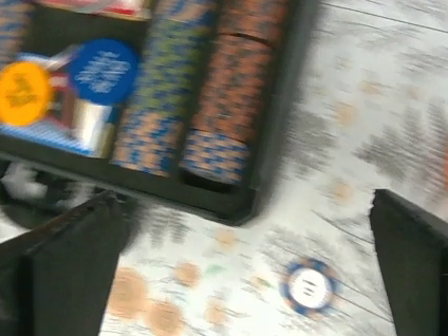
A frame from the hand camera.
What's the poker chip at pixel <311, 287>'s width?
0.039m
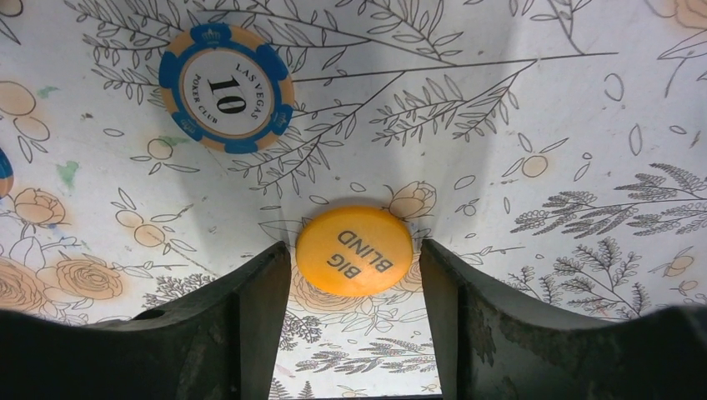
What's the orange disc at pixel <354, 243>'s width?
0.047m
